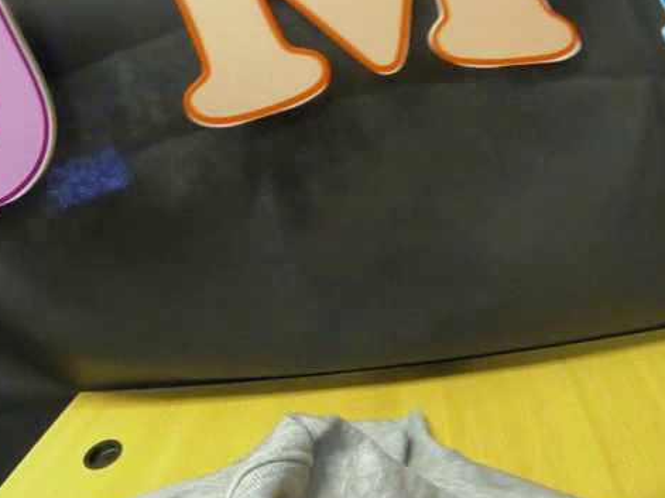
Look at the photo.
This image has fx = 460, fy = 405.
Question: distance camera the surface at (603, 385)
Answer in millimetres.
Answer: 396 millimetres

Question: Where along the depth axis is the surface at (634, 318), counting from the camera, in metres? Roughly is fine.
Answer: 0.43 metres

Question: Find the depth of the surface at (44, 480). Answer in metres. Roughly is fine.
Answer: 0.40 metres

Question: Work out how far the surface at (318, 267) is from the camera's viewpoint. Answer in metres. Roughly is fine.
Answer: 0.44 metres

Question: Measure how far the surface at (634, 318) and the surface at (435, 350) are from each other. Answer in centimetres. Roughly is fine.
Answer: 25 centimetres

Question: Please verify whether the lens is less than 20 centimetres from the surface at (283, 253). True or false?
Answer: false

